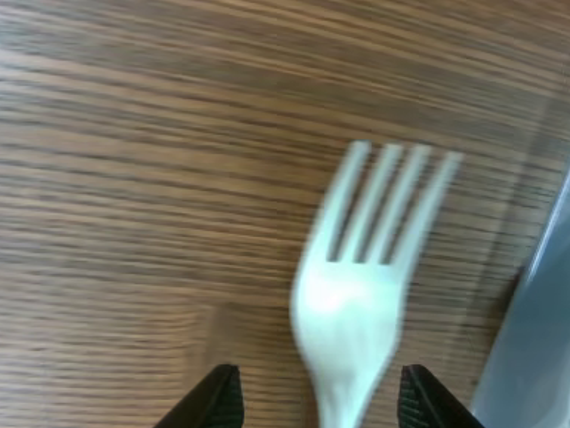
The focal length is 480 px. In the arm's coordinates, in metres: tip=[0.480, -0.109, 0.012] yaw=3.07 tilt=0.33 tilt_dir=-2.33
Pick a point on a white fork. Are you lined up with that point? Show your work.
White fork: at (351, 277)
Where the gripper would land: (302, 340)
Error right in the picture ≈ 0.012 m
Error up in the picture ≈ 0.015 m
Picture right, in the arm's axes = (cos(yaw), sin(yaw)) = (cos(3.07), sin(3.07)) = (-0.997, 0.072)
Picture up, in the arm's axes = (-sin(yaw), cos(yaw)) = (-0.072, -0.997)
Move = error right × picture right + error up × picture up = 0.012 × (-0.997, 0.072) + 0.015 × (-0.072, -0.997) = (-0.013, -0.014) m
Goal = tip + move = (0.480, -0.109) + (-0.013, -0.014) = (0.467, -0.123) m
Distance to move = √((-0.013)² + (-0.014)²) = 0.019 m
Lined up (within 0.02 m)? 0.019 < 0.02, so yes
